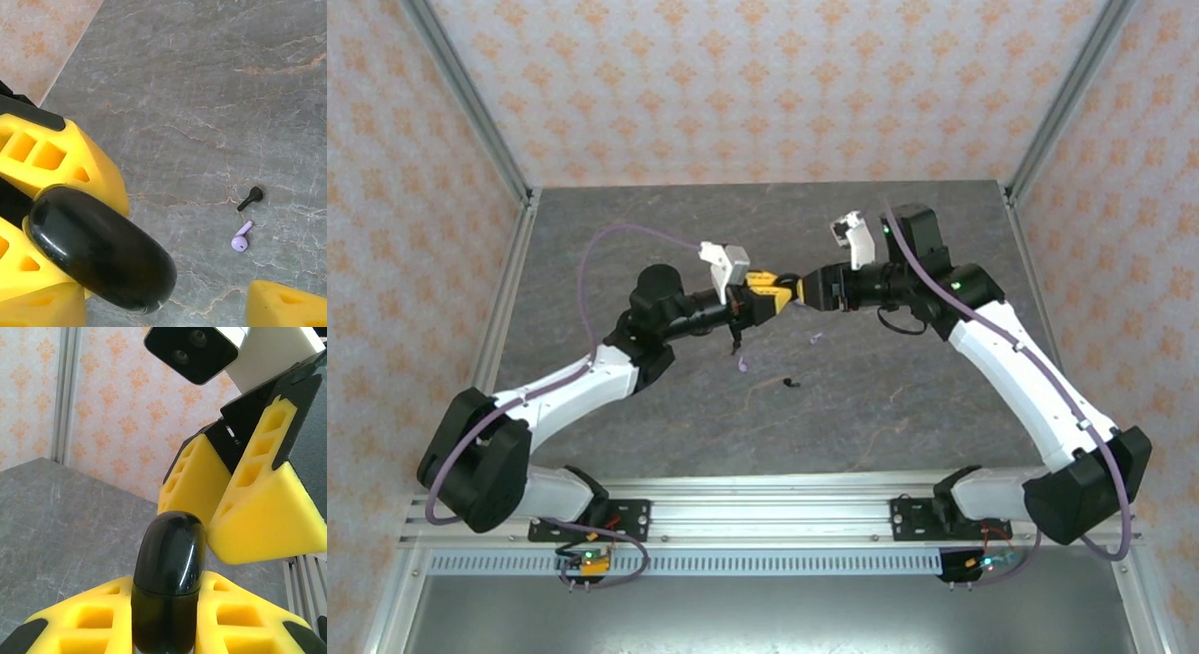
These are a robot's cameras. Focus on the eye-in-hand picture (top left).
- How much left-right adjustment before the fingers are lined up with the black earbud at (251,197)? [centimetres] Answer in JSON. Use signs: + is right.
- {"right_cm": 9.0}
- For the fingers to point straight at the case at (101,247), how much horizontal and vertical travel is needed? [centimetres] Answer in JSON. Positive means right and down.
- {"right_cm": -1.7, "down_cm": -1.1}
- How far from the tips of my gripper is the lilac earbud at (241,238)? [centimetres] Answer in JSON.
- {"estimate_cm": 28.8}
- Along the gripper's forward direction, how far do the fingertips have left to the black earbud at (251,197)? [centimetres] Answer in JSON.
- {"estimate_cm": 25.1}
